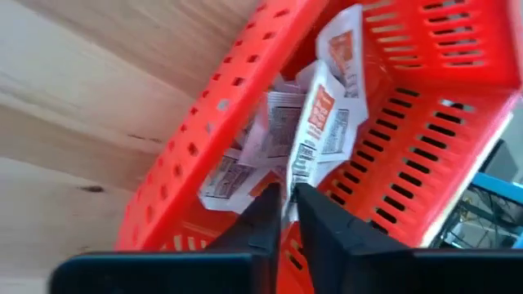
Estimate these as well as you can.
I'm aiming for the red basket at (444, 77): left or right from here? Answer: Right.
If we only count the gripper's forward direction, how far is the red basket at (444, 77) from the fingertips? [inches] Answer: 1.4 in.
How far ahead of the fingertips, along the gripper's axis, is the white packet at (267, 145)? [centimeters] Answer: 0.9 cm.
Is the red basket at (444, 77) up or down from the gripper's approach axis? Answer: Up.
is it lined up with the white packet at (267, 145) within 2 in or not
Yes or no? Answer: Yes.
